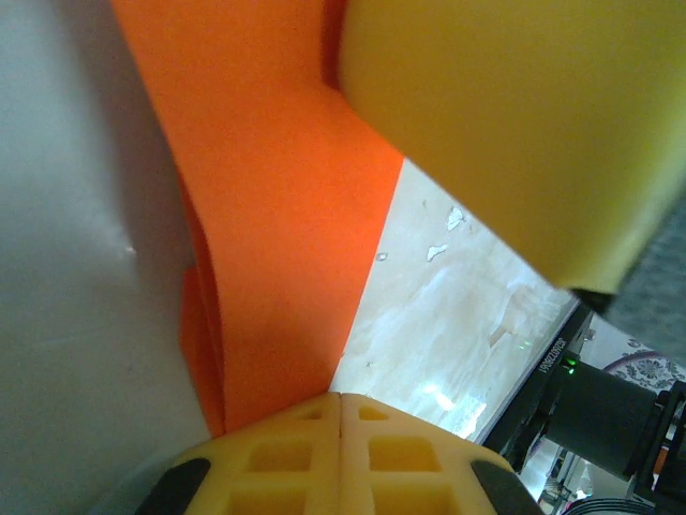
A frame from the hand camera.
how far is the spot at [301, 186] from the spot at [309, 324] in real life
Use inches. ~1 in.
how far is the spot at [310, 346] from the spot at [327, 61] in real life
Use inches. ~2 in.
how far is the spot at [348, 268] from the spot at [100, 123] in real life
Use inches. ~2 in.
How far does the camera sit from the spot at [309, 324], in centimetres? ~7 cm.
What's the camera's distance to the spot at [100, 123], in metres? ~0.04 m.
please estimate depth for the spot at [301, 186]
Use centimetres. ~6 cm.
